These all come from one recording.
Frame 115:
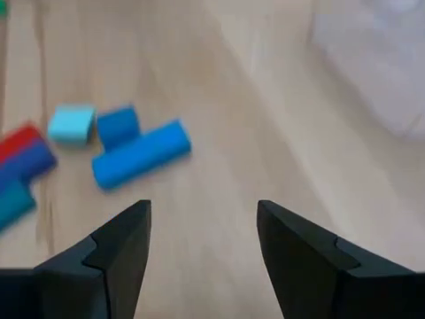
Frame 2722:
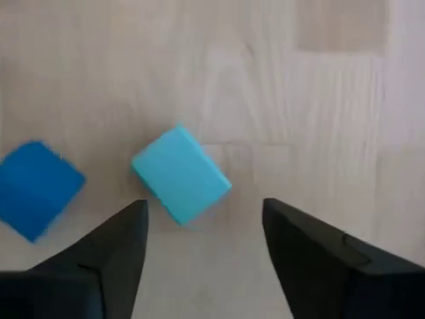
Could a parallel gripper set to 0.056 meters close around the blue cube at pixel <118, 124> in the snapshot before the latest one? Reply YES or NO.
YES.
